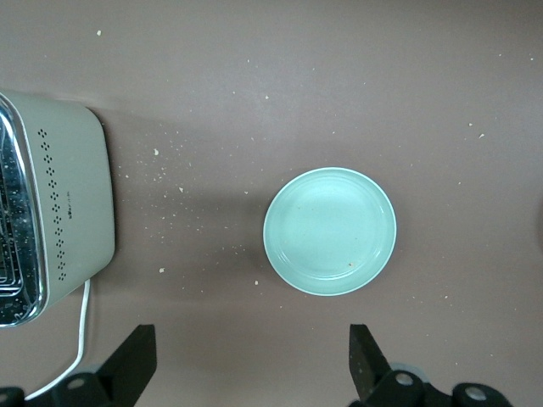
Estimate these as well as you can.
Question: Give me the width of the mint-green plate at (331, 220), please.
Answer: 19.8 cm.

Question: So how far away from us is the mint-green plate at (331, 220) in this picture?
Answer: 50.3 cm.

